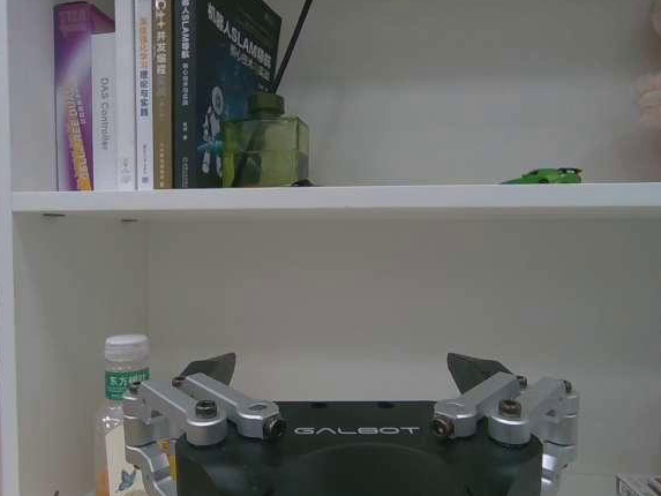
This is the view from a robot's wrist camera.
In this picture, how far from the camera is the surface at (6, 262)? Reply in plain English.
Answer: Seen from the camera, the surface at (6, 262) lies at a depth of 16.4 inches.
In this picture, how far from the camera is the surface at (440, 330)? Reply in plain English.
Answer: Seen from the camera, the surface at (440, 330) lies at a depth of 23.7 inches.
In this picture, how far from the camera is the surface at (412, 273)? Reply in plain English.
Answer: Seen from the camera, the surface at (412, 273) lies at a depth of 23.8 inches.
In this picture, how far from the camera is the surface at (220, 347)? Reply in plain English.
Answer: Seen from the camera, the surface at (220, 347) lies at a depth of 25.1 inches.
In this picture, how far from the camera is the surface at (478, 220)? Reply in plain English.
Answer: Seen from the camera, the surface at (478, 220) lies at a depth of 22.2 inches.
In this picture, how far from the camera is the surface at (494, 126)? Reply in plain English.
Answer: Seen from the camera, the surface at (494, 126) lies at a depth of 23.1 inches.
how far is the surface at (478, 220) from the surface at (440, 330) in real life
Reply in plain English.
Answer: The 3D distance between the surface at (440, 330) and the surface at (478, 220) comes to 5.9 inches.
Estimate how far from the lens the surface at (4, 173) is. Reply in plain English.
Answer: The depth of the surface at (4, 173) is 16.3 inches.
